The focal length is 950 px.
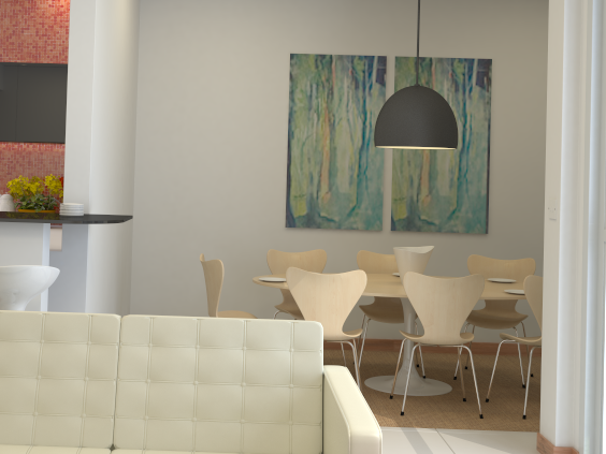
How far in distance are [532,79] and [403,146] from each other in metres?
2.20

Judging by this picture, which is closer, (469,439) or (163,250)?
(469,439)

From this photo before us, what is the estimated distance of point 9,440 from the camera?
355 centimetres

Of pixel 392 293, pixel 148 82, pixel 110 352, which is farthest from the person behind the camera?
pixel 148 82

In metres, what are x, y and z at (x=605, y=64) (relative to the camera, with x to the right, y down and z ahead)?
(1.54, -0.83, 4.97)

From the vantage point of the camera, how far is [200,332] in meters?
3.70

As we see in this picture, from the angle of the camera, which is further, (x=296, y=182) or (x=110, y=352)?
(x=296, y=182)

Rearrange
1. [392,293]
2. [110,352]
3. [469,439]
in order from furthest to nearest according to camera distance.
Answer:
[392,293], [469,439], [110,352]

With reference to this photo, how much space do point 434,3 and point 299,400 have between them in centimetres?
536

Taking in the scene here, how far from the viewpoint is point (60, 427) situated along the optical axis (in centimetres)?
358

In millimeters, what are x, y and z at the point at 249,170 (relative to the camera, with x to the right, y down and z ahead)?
(-459, -491, 8191)

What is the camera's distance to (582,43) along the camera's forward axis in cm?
513

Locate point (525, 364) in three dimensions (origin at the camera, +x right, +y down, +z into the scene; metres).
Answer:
(1.80, 1.11, 8.06)

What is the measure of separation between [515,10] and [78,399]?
594 centimetres

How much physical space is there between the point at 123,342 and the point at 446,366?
15.0 feet

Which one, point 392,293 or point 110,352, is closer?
point 110,352

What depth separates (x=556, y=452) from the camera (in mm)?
5263

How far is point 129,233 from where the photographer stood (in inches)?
311

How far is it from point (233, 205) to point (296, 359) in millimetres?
4583

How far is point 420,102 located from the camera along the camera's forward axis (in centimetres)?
669

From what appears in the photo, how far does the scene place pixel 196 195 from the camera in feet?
26.8

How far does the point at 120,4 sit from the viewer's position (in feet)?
22.1

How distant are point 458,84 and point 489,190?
95cm
